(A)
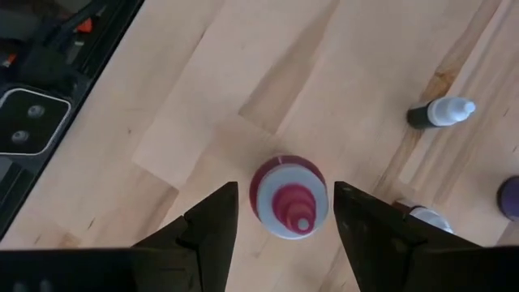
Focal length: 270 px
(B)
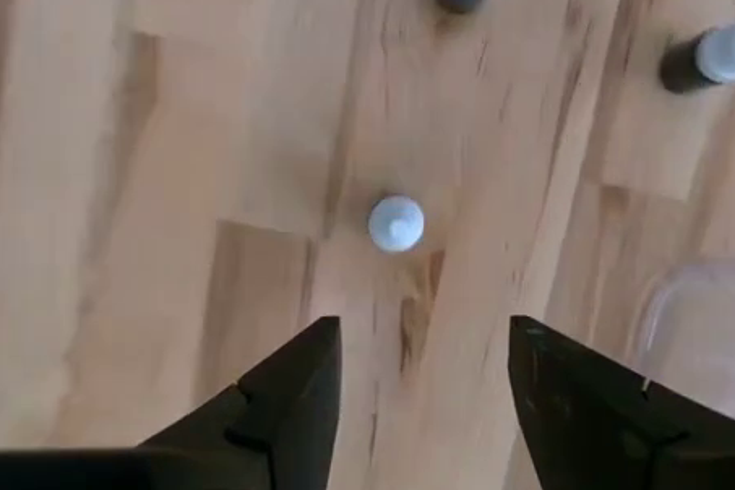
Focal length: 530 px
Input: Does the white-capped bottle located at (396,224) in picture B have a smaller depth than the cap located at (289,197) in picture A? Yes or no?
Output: No.
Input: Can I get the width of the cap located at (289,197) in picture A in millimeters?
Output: 15
